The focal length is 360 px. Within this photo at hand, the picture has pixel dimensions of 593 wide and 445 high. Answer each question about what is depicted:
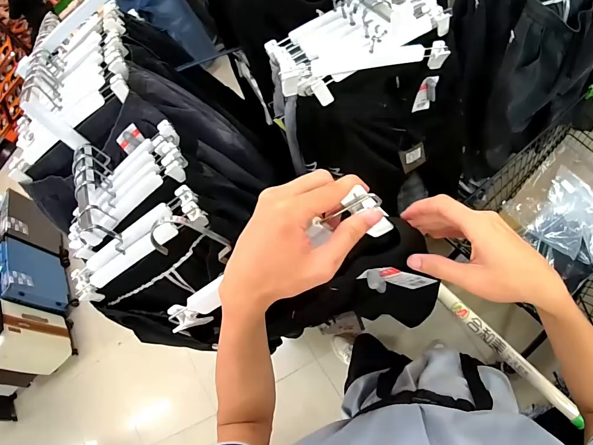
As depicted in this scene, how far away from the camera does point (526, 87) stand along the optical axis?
790 mm

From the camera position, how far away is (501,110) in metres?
0.902

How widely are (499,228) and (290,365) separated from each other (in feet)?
5.020

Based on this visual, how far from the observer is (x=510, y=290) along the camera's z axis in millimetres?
270

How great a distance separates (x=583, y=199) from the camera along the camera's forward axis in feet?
2.990

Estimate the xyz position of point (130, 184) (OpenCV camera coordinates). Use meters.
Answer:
(-0.308, -0.065, 0.616)

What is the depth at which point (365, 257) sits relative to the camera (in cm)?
36.6

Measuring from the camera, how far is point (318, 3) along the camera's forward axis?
0.605 m

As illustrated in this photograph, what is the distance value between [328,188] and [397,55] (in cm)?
39.4

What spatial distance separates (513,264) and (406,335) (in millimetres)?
1278

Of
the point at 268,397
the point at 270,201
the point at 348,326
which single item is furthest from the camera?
the point at 348,326

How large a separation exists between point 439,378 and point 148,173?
0.595 m

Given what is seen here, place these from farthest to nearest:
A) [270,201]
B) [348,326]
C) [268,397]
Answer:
[348,326] > [268,397] > [270,201]

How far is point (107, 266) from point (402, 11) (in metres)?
0.695

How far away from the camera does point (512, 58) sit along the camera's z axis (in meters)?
0.704

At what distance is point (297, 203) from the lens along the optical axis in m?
0.272

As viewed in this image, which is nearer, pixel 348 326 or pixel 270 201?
pixel 270 201

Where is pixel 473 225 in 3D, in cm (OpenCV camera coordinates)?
(15.1, 0.4, 28.6)

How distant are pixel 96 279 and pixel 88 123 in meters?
0.277

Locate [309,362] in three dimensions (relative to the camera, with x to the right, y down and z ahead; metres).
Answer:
(0.040, 0.643, 1.590)

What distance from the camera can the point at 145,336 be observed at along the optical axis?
72.4 centimetres

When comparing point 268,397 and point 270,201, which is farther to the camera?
point 268,397
